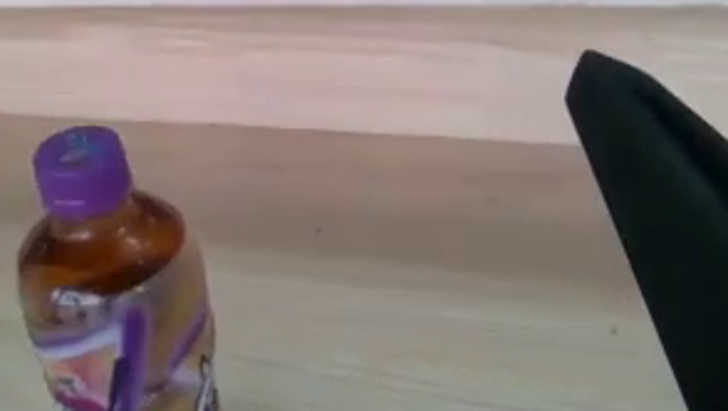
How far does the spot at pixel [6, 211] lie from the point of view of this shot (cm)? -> Maybe 48.1 cm.
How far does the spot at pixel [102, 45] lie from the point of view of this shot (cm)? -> Maybe 49.1 cm.
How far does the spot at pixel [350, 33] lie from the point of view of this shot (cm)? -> Maybe 45.9 cm.
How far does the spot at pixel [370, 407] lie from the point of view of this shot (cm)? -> Maybe 37.1 cm.
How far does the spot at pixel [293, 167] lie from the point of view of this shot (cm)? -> Maybe 49.6 cm.
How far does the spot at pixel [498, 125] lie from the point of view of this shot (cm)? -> Maybe 48.6 cm.
